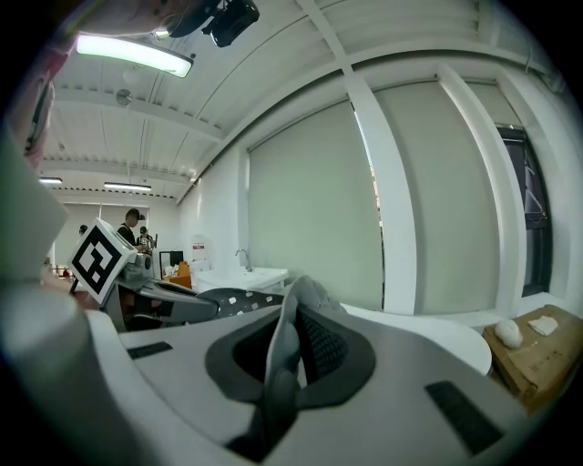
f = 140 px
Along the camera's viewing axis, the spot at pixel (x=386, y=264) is 32 inches out.
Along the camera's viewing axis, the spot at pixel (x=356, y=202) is 42 inches out.
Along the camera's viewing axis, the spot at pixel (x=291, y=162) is 56 inches out.
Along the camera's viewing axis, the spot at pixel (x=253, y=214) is 70 inches out.
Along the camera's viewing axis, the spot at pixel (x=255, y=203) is 69 inches out.
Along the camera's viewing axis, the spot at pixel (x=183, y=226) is 135 inches out.
